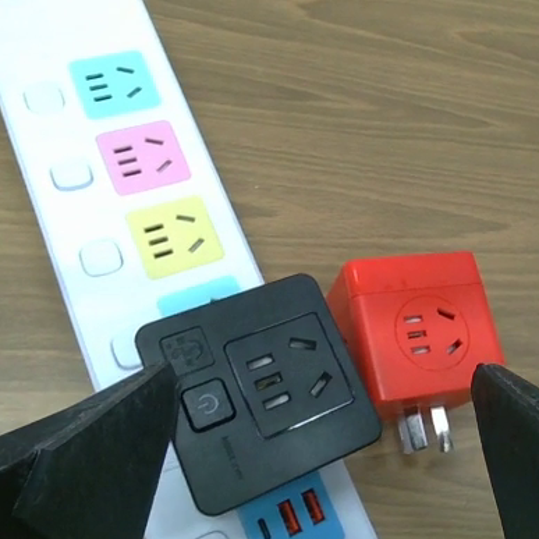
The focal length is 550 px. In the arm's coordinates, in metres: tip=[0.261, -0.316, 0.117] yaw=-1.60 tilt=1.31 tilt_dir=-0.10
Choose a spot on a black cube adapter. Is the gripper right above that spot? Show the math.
Black cube adapter: pixel (276, 405)
Where the gripper would land: (314, 391)
Offset right in the picture ≈ -0.011 m
Offset up in the picture ≈ -0.004 m
Picture right, in the arm's axes = (cos(yaw), sin(yaw)) = (cos(-1.60), sin(-1.60)) = (-0.029, -1.000)
Picture up, in the arm's axes = (-sin(yaw), cos(yaw)) = (1.000, -0.029)
Move = offset right × picture right + offset up × picture up = -0.011 × (-0.029, -1.000) + (-0.004) × (1.000, -0.029) = (-0.004, 0.011) m
New position = tip + move = (0.261, -0.316) + (-0.004, 0.011) = (0.257, -0.305) m
Length of the move = √((-0.004)² + 0.011²) = 0.012 m
Lined up (within 0.02 m)? 0.012 < 0.02, so yes
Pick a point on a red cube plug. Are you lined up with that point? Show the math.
Red cube plug: pixel (412, 315)
Where the gripper would land: (314, 391)
Offset right in the picture ≈ 0.045 m
Offset up in the picture ≈ 0.041 m
Picture right, in the arm's axes = (cos(yaw), sin(yaw)) = (cos(-1.60), sin(-1.60)) = (-0.029, -1.000)
Picture up, in the arm's axes = (-sin(yaw), cos(yaw)) = (1.000, -0.029)
Move = offset right × picture right + offset up × picture up = 0.045 × (-0.029, -1.000) + 0.041 × (1.000, -0.029) = (0.040, -0.046) m
New position = tip + move = (0.261, -0.316) + (0.040, -0.046) = (0.301, -0.362) m
Length of the move = √(0.040² + (-0.046)²) = 0.061 m
Lined up (within 0.02 m)? 0.061 ≥ 0.02, so no
